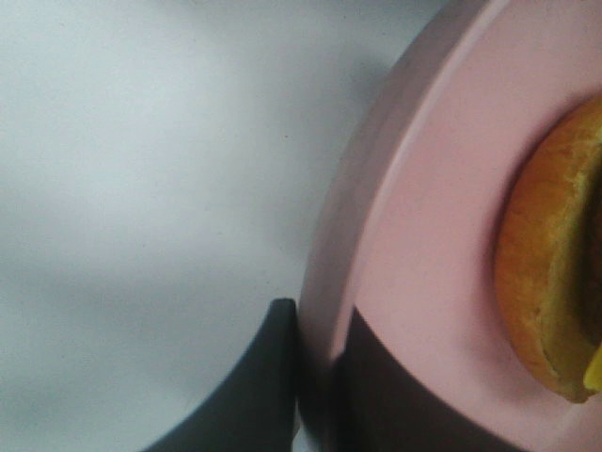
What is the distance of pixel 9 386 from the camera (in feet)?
0.633

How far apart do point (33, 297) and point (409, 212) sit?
151 millimetres

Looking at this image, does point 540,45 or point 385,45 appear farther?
point 385,45

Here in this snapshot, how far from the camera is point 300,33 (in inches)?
8.60

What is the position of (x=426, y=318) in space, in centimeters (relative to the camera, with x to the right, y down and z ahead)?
(3.7, 3.3, 14.0)

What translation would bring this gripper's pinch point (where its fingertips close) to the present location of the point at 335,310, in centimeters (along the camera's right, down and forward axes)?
(0.6, -1.2, -3.3)

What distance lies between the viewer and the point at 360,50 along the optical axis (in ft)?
0.790

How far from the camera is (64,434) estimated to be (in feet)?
0.700

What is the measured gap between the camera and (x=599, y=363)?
0.129 meters

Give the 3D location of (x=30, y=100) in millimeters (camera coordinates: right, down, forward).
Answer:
(-94, -38, 166)

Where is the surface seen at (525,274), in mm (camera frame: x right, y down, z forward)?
(66, 19, 140)

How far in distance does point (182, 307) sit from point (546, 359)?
0.155m

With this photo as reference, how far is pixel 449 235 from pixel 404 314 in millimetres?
27

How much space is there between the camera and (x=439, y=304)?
14.2cm

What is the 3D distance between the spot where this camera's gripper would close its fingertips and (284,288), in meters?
0.138

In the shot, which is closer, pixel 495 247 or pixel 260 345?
pixel 260 345

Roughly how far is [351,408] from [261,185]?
0.165m

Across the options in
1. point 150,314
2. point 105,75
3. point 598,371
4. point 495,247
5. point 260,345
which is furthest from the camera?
point 150,314

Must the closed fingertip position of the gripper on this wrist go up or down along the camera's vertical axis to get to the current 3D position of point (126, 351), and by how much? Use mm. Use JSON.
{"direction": "down", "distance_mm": 34}

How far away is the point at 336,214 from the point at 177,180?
0.414 feet

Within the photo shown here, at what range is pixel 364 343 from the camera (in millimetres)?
95

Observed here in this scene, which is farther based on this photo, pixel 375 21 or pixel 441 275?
pixel 375 21

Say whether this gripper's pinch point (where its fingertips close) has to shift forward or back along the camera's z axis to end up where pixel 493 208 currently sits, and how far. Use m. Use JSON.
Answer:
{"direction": "forward", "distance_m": 0.027}

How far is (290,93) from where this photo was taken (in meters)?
0.224

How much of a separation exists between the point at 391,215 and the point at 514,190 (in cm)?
5.0

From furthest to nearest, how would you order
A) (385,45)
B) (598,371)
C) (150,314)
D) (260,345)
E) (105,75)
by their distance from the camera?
(385,45) → (150,314) → (105,75) → (598,371) → (260,345)

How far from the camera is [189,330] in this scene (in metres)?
0.232
